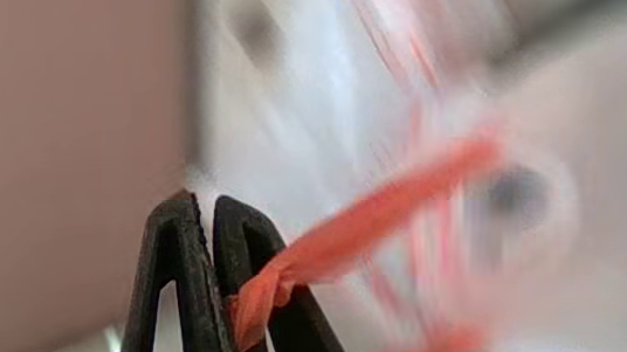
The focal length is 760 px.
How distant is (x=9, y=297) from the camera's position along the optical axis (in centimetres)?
77.0

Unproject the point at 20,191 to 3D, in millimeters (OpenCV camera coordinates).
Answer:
(-310, 14, 761)

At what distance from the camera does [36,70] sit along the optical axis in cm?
75.7

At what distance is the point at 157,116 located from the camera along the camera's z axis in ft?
2.947

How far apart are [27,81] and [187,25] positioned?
0.758 feet

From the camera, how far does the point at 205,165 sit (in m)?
0.970

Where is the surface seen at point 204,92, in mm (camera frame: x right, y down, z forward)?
(-139, -104, 955)

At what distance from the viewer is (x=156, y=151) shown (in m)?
0.904

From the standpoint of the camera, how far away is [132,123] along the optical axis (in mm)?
867

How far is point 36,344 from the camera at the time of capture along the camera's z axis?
2.655 ft

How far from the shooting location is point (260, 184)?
0.868 meters

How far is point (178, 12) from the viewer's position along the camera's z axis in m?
0.898

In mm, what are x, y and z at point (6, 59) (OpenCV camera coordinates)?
(-308, -120, 728)
